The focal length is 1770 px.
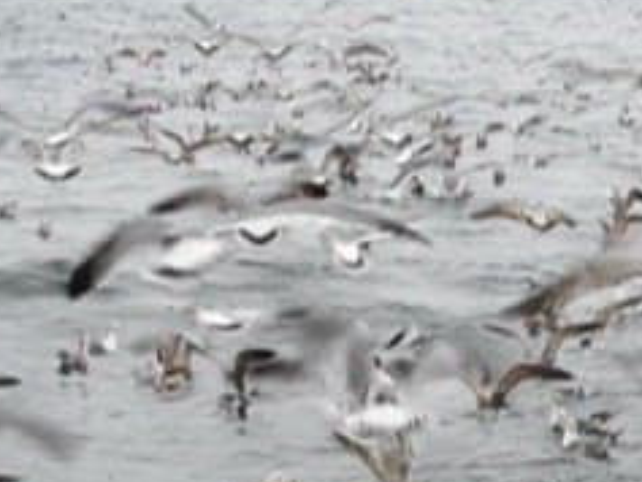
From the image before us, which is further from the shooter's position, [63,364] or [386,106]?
[386,106]

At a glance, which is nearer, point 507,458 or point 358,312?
point 507,458

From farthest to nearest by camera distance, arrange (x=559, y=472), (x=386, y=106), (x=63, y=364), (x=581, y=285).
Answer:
(x=386, y=106), (x=63, y=364), (x=559, y=472), (x=581, y=285)

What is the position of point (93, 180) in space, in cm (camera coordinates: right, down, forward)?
(-409, -109, 3254)

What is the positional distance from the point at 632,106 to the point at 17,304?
2755cm

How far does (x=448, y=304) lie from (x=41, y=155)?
14.9 m

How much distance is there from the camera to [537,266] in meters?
23.3

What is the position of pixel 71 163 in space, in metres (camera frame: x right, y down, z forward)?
(-4.50, -1.39, 32.73)

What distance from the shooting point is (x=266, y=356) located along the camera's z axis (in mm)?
15235

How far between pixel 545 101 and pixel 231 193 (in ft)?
120

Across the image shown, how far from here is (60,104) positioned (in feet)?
155

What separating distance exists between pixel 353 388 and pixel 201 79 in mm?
42310

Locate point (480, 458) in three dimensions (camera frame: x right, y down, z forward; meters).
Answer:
(1.31, 1.80, 14.50)

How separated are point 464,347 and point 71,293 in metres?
6.27

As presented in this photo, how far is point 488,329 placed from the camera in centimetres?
1683

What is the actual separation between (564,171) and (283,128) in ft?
18.5

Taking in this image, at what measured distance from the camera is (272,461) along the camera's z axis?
14.6 m

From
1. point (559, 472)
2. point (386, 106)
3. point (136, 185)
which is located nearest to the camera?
point (559, 472)

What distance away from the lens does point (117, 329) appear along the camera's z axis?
65.0 feet

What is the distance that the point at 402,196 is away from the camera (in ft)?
93.4

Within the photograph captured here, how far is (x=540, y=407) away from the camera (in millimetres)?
16024

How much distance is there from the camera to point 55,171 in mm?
28453

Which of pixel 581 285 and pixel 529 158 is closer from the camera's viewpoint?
pixel 581 285
